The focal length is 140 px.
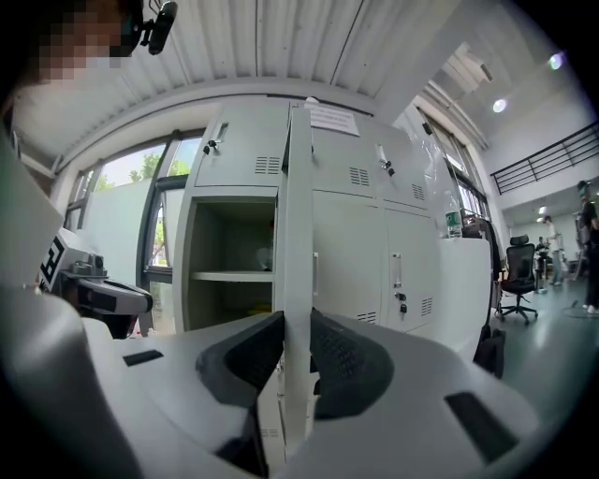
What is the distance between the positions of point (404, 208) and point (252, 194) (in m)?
0.507

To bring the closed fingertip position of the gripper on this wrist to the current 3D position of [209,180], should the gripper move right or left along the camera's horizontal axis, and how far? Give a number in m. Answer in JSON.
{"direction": "left", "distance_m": 0.246}

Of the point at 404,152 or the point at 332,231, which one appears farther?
the point at 404,152

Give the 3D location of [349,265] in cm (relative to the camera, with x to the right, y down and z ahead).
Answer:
(13.6, 6.2, 36.4)

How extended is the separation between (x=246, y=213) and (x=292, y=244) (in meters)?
0.460

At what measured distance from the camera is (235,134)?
0.375 metres

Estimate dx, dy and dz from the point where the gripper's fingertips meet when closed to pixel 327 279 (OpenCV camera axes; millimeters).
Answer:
(78, 41, 242)

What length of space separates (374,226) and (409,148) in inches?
20.37

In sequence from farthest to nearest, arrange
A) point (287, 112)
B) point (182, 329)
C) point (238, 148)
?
point (287, 112) > point (238, 148) > point (182, 329)

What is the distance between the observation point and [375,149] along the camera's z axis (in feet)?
1.487

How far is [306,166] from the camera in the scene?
119 mm

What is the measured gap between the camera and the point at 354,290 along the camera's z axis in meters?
0.356

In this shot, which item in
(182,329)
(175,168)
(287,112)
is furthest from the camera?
(175,168)

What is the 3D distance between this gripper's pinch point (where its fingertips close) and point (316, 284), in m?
0.247

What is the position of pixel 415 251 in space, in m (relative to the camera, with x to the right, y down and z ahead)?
(0.403, 0.031, 0.410)

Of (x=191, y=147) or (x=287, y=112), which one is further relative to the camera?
(x=191, y=147)

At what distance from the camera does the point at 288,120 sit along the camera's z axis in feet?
1.361

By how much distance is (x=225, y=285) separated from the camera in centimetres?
66.0

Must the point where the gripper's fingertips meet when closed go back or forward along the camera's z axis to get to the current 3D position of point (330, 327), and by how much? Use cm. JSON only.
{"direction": "back", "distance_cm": 2.6}

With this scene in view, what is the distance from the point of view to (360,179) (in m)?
0.414

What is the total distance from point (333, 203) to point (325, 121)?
35.1cm

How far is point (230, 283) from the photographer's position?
0.671 m

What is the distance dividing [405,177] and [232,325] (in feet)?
2.229

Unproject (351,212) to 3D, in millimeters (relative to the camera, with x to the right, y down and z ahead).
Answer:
(151, -84, 388)

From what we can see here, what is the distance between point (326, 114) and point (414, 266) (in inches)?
25.74

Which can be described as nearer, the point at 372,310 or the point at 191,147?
the point at 372,310

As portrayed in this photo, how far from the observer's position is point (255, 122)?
1.288 feet
